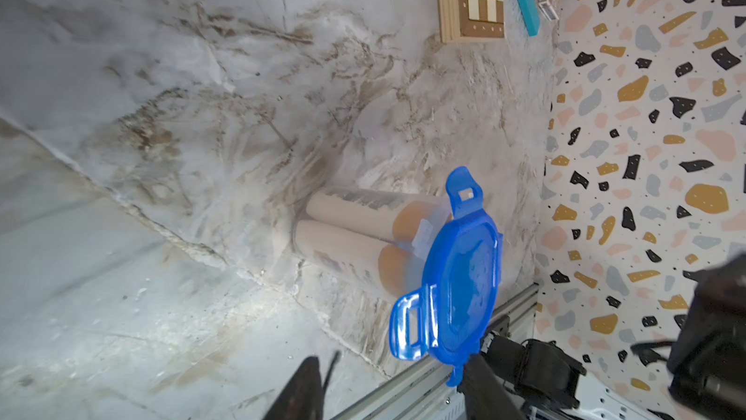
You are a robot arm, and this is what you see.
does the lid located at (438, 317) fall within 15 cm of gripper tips Yes
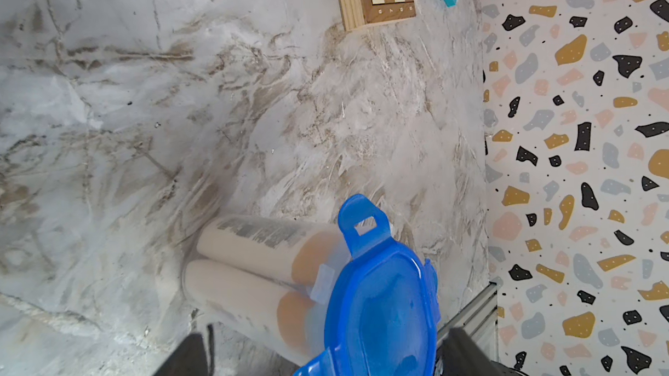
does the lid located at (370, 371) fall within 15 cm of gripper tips Yes
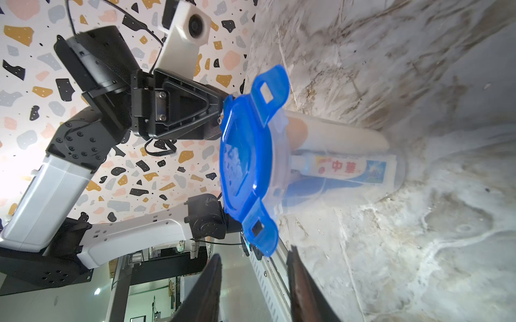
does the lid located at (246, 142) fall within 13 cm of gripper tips Yes
